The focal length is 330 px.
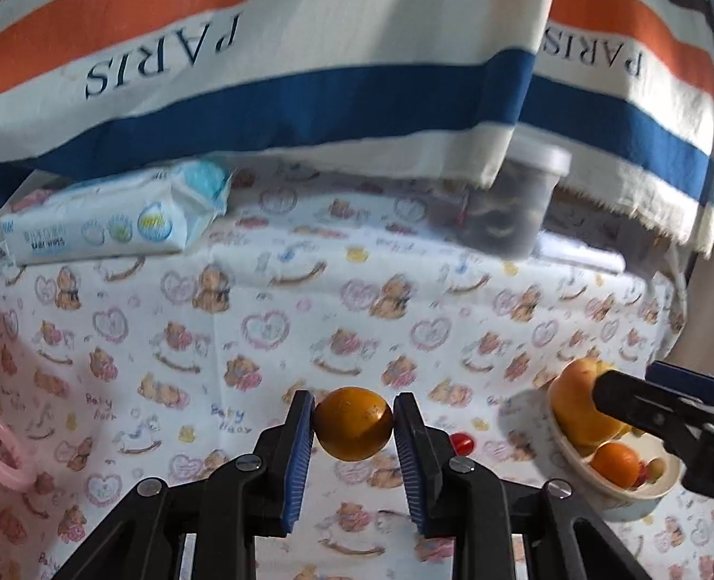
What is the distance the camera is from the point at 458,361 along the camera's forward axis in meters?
0.284

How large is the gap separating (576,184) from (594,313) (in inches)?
5.67

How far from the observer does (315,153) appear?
25.3cm

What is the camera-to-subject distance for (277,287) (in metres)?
0.228

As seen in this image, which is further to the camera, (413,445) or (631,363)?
(631,363)

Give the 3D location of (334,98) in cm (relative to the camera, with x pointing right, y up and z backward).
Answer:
(-1.6, 14.0, -21.3)

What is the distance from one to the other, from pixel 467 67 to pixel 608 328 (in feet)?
1.101

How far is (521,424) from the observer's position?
0.281m

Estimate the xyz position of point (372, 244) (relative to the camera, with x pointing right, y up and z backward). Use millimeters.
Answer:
(12, 35, -252)

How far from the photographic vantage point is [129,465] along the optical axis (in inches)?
7.39

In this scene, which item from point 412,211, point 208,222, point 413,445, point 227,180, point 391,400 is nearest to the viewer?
point 413,445

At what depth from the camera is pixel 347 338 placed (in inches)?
10.03

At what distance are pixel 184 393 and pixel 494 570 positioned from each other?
26.9 cm

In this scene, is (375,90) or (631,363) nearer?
(375,90)

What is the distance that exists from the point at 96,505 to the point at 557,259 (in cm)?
45.5

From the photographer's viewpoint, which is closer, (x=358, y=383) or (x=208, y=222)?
(x=208, y=222)

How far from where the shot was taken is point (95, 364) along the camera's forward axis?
21.7 centimetres

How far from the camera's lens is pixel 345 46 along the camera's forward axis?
0.614ft

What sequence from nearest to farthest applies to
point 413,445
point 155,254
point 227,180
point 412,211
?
point 413,445
point 155,254
point 227,180
point 412,211

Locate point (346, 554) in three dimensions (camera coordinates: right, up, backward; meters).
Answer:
(-0.006, -0.167, -0.161)

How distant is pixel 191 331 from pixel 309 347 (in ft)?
0.306

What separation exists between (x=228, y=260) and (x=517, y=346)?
10.54 inches

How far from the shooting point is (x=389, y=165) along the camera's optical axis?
0.281 m
